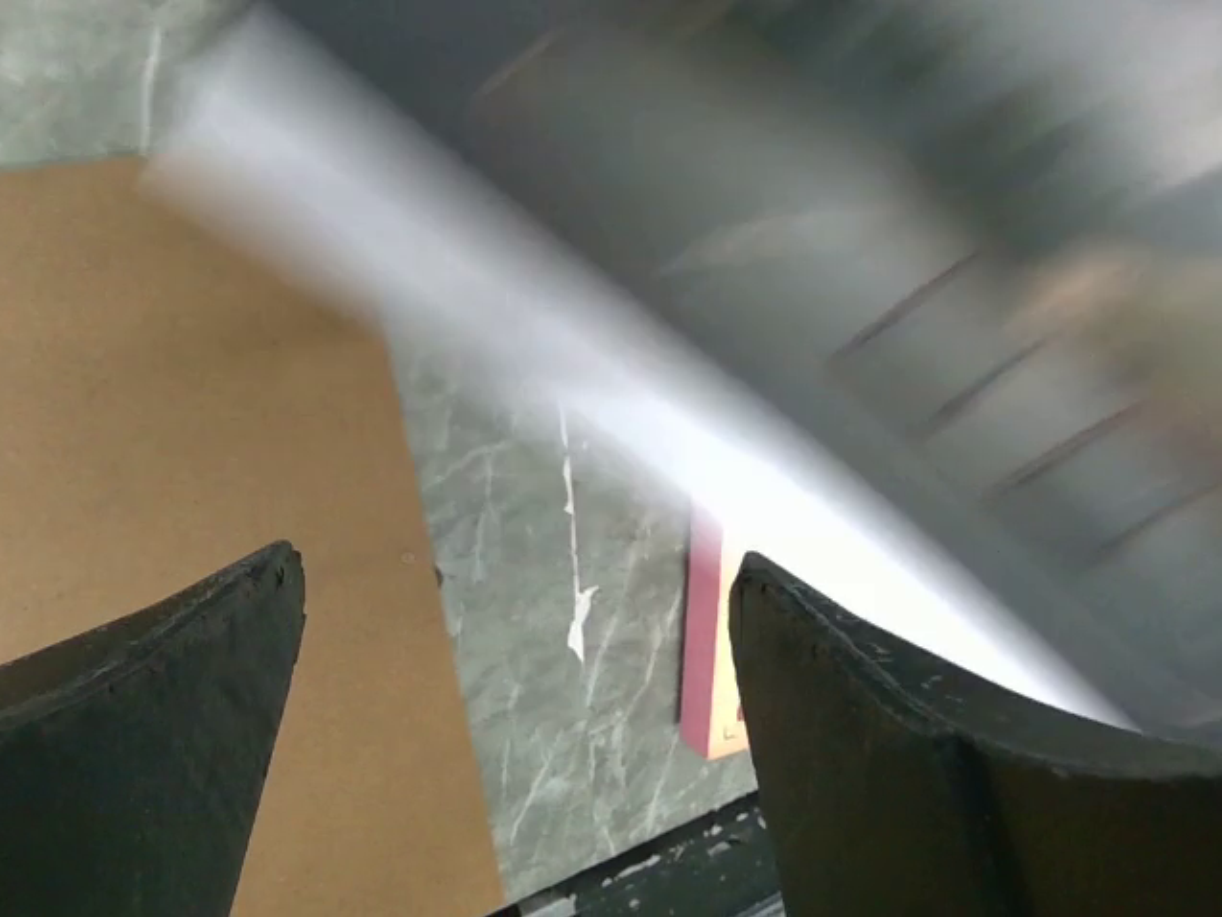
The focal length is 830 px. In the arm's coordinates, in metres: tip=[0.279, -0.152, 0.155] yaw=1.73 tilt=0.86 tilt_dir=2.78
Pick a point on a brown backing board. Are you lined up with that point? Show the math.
Brown backing board: at (58, 407)
Where the gripper would land if it went straight down: (316, 453)
Gap right in the image ~ -0.073 m
Gap up in the image ~ 0.019 m
Image right, in the arm's axes = (cos(yaw), sin(yaw)) = (cos(1.73), sin(1.73)) = (-0.159, 0.987)
Image up, in the arm's axes = (-sin(yaw), cos(yaw)) = (-0.987, -0.159)
Move = gap right * image right + gap up * image up = -0.073 * (-0.159, 0.987) + 0.019 * (-0.987, -0.159) = (-0.007, -0.075) m
New position = tip + move = (0.279, -0.152) + (-0.007, -0.075) = (0.272, -0.227) m
Distance to move = sqrt((-0.007)**2 + (-0.075)**2) = 0.075 m
Lined up (within 0.02 m)? 0.075 >= 0.02, so no
